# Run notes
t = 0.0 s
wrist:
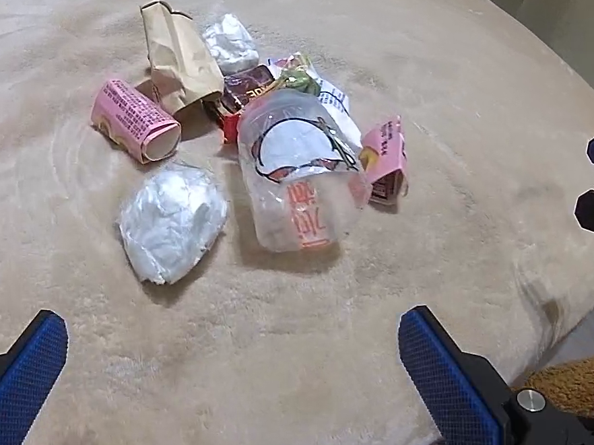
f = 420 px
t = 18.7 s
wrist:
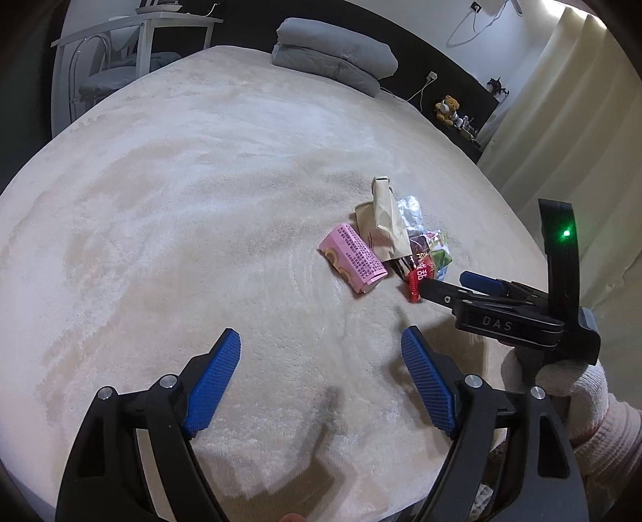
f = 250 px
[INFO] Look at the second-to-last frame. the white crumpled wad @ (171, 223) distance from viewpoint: 20.1cm
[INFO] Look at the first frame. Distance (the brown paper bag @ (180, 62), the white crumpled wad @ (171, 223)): 12.9cm
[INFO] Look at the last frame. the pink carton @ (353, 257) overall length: 6.5cm
